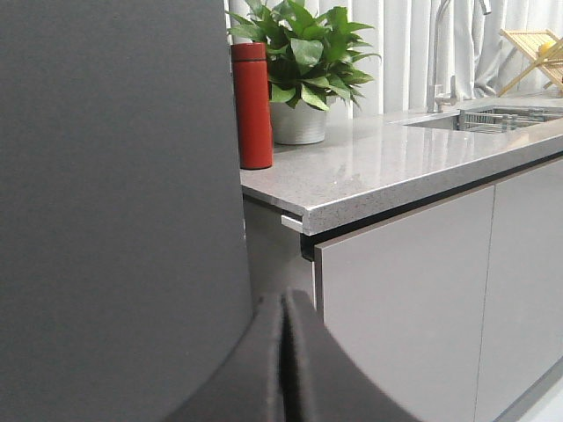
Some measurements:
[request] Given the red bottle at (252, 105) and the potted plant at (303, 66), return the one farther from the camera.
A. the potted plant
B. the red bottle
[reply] A
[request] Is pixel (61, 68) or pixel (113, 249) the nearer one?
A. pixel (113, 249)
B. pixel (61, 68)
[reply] B
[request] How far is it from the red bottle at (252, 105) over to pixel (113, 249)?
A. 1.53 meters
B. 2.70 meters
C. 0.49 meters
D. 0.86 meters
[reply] C
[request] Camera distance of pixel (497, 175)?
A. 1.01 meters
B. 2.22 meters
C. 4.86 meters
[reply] A
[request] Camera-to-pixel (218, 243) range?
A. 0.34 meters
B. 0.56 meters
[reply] B
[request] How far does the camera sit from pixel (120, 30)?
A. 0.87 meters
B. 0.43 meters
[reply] B
